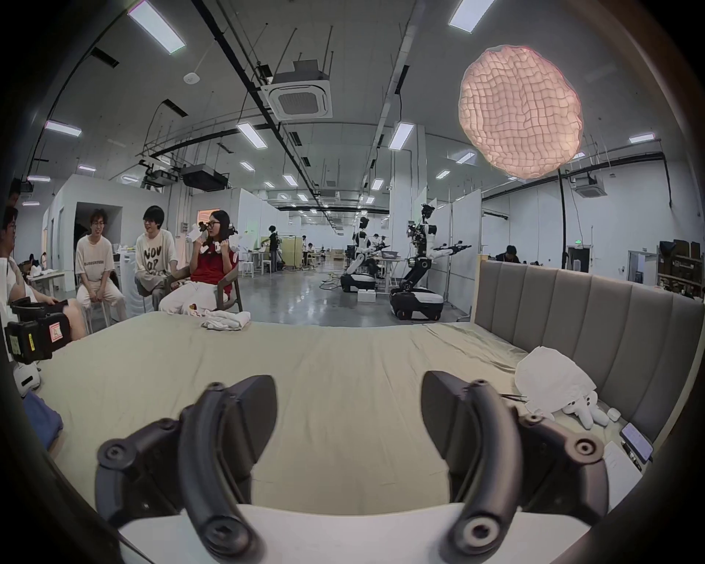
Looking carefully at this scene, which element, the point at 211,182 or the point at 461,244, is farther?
the point at 211,182

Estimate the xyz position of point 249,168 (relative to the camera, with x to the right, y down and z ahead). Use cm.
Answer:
(-382.6, -422.0, 635.1)

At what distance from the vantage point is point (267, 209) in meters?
6.912

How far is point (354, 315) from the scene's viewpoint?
9.207 feet

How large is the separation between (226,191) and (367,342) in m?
7.585

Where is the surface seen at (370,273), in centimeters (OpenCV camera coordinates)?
(40.9, -21.0, 486.4)

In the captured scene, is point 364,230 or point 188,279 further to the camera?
point 364,230

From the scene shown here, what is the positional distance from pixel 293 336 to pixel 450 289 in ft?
10.257

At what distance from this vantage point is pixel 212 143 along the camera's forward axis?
5.001 m

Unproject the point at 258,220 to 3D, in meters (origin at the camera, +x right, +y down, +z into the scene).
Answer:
(-3.385, -2.242, 6.780)

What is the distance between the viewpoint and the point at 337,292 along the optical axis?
14.017 feet

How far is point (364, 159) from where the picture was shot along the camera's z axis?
6.866 m

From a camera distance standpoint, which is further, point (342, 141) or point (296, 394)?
point (342, 141)

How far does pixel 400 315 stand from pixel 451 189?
6.777 meters

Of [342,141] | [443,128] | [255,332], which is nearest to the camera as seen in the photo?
[255,332]

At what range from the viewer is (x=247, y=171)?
660.7 centimetres

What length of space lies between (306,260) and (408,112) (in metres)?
5.856

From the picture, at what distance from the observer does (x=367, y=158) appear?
6638 millimetres

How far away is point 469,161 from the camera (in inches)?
237.05

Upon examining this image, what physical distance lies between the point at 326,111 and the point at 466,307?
12.655ft

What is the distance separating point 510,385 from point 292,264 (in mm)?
7312

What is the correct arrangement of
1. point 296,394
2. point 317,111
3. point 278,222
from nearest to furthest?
point 296,394 < point 317,111 < point 278,222

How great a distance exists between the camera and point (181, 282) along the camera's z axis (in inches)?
49.81
